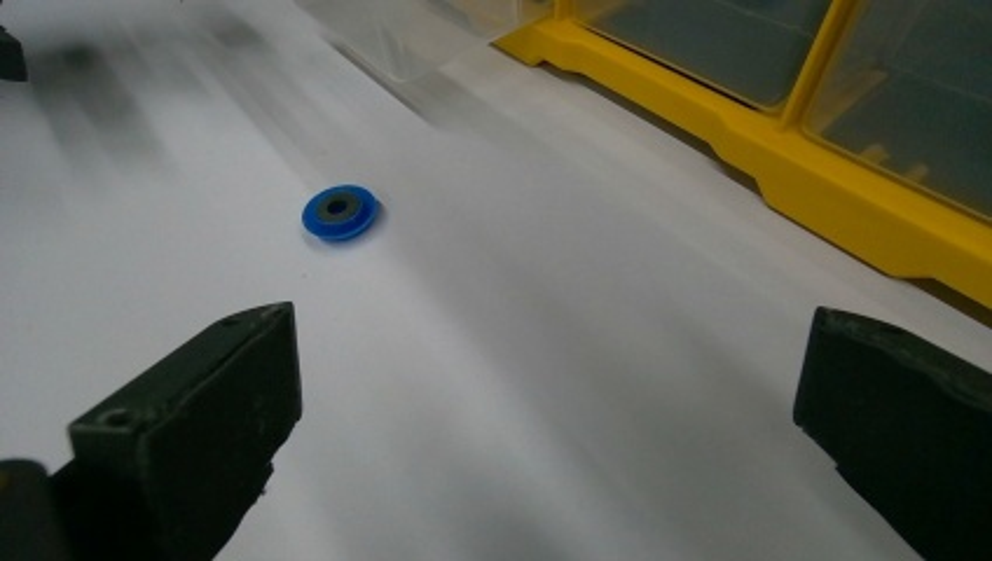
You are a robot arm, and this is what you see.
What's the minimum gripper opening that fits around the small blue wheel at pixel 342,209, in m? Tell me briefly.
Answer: Close to 0.029 metres.
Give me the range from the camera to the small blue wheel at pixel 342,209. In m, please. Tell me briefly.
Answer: I'd say 0.206 metres.
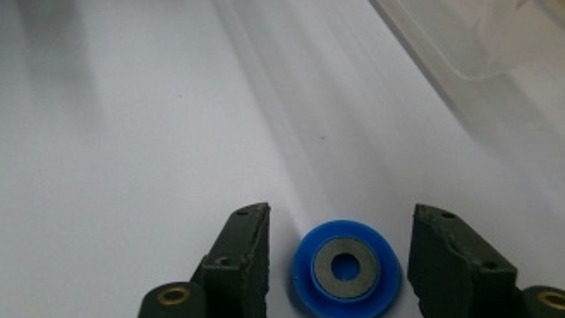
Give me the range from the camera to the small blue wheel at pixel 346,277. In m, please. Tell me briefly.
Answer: I'd say 0.103 metres.
